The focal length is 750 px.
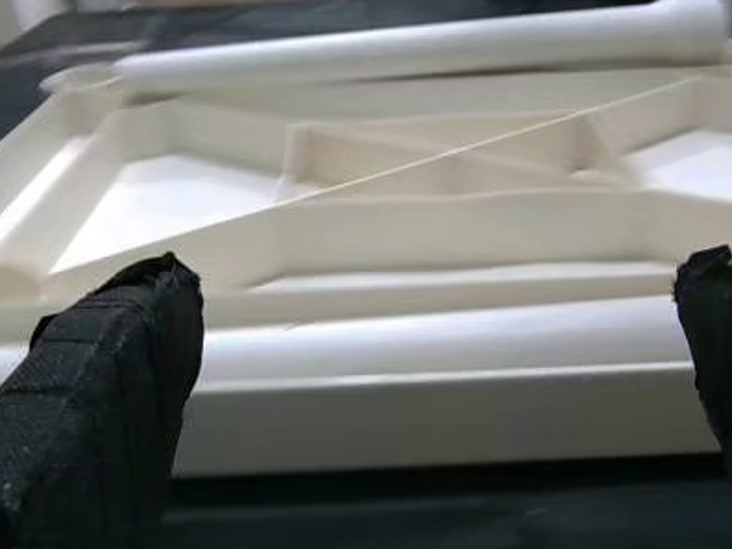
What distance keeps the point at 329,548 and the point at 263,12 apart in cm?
68.3

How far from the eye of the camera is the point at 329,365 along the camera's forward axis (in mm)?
226

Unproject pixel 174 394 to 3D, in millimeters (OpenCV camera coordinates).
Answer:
(-24, 15, 97)

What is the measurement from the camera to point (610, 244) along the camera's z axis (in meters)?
0.320

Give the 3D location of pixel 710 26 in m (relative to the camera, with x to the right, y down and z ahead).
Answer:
(0.220, -0.157, 0.460)

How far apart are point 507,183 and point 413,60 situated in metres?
0.157

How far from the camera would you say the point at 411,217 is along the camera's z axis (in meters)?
0.329

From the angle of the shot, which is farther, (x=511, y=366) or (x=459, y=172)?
(x=459, y=172)

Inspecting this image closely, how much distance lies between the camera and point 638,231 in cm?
31.9

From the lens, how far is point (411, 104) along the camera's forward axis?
1.523 feet

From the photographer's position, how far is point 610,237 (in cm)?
32.0

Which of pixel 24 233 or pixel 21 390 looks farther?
pixel 24 233

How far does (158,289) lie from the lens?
9.4 centimetres

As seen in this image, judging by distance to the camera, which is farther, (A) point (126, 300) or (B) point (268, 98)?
(B) point (268, 98)

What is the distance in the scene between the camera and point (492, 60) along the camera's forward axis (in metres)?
0.470

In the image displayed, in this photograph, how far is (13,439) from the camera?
68 mm

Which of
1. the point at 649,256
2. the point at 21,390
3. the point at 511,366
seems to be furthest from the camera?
the point at 649,256

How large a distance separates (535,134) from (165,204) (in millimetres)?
200

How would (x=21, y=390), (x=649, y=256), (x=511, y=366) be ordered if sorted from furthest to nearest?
(x=649, y=256), (x=511, y=366), (x=21, y=390)

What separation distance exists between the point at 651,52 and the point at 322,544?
38.5cm

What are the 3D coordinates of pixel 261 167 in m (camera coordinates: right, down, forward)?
(-0.060, -0.062, 0.432)

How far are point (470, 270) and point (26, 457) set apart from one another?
270 mm
